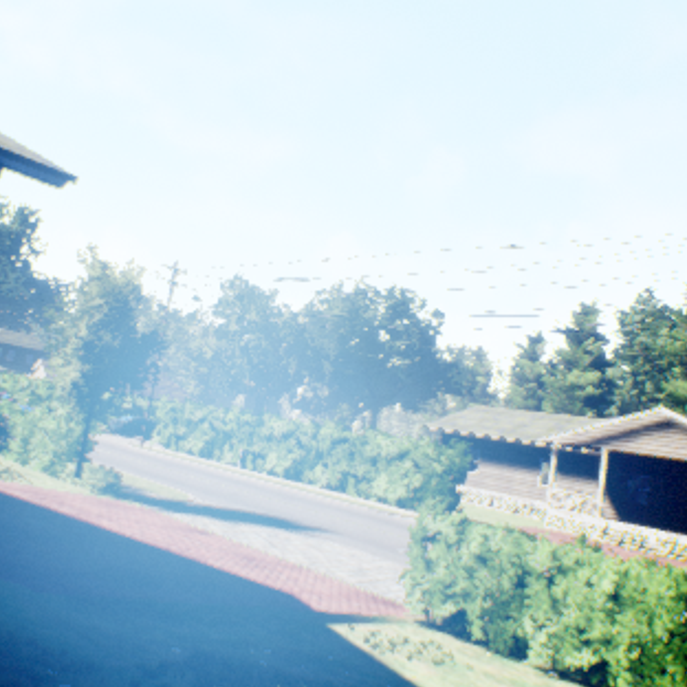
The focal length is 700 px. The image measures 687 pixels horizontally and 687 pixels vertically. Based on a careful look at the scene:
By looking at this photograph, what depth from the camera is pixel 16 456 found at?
22.4 m

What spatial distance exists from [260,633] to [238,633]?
1.35 feet

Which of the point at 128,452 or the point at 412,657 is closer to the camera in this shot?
the point at 412,657

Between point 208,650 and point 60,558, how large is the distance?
138 inches

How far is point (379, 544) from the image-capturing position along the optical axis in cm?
2017

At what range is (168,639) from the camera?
698 cm

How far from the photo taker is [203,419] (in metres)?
43.3

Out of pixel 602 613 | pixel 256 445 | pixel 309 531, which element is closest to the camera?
pixel 602 613

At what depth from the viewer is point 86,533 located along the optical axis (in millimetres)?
11649

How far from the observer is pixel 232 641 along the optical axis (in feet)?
25.4

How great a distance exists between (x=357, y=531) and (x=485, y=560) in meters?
11.1

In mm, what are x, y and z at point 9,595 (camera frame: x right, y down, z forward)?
(-3197, 2413, 6365)

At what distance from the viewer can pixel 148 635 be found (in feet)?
22.7

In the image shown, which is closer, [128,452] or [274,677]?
[274,677]

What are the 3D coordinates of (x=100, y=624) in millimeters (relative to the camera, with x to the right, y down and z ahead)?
(-2365, 2707, 6542)

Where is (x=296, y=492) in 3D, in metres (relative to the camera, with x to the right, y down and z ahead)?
(-2.36, 6.78, 32.06)

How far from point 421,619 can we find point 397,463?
2060cm

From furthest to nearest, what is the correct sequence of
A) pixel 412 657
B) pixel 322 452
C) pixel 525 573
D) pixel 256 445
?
1. pixel 256 445
2. pixel 322 452
3. pixel 525 573
4. pixel 412 657

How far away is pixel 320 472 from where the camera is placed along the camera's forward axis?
35721 mm

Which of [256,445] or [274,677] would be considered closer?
[274,677]

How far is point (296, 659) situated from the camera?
25.0ft

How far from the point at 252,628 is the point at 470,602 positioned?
157 inches

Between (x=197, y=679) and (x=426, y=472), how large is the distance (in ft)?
89.9
